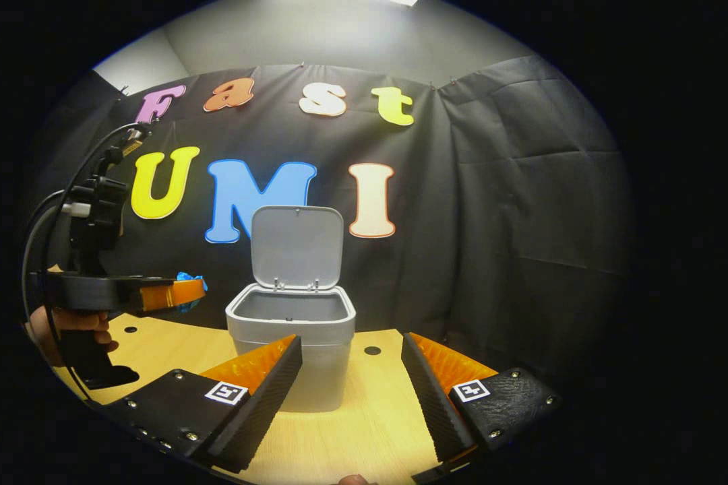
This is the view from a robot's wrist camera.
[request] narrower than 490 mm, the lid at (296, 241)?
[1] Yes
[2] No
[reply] [1] Yes
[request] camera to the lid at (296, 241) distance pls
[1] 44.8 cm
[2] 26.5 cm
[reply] [1] 44.8 cm
